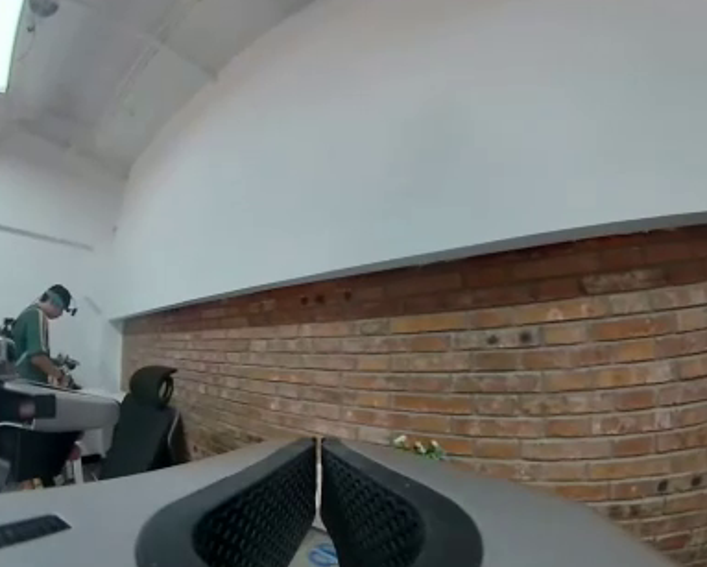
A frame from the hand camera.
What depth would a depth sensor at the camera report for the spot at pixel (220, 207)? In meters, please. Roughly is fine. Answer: 1.2 m.
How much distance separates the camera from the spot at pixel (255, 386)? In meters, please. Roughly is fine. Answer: 1.1 m.
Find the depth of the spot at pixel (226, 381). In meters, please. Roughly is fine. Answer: 1.2 m.
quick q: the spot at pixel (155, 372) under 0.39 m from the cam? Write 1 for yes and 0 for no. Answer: 0
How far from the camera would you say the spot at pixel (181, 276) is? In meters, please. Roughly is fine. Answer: 1.3 m.
